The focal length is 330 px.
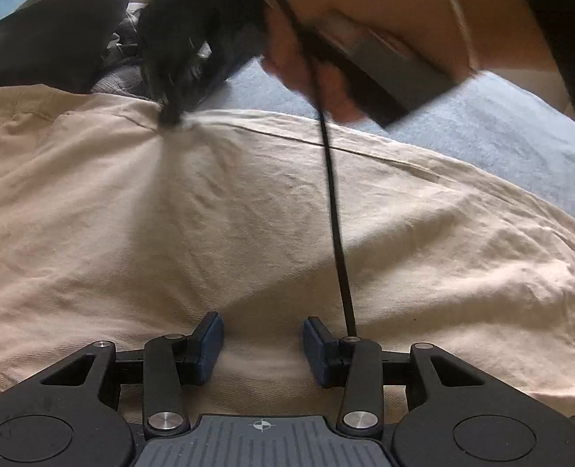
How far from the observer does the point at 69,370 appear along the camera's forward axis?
0.242ft

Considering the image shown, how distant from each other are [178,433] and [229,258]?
0.382ft

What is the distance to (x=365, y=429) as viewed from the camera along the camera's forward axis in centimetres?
5.9

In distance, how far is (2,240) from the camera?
0.146 meters

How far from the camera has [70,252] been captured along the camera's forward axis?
0.508 ft

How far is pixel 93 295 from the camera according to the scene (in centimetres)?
14.2

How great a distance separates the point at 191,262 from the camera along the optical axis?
0.164 meters

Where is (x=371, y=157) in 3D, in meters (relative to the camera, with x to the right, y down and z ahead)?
(0.067, -0.060, 0.254)

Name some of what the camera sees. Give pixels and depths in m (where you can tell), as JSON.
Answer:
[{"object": "black cable", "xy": [334, 223]}, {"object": "beige garment", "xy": [218, 223], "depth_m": 0.183}, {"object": "dark cushion", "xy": [33, 46], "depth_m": 0.224}]

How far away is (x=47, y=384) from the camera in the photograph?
64mm

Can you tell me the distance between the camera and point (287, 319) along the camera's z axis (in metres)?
0.153

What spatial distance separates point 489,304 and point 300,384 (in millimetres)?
132

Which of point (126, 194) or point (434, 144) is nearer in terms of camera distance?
point (126, 194)

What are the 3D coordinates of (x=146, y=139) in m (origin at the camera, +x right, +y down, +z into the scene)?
(-0.102, -0.070, 0.221)

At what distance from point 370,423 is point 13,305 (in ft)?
0.578

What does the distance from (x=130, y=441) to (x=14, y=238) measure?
17.1 cm

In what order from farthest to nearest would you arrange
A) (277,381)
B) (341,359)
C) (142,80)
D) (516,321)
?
(142,80) > (516,321) > (277,381) > (341,359)

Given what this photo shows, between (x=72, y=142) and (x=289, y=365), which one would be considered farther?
(x=72, y=142)
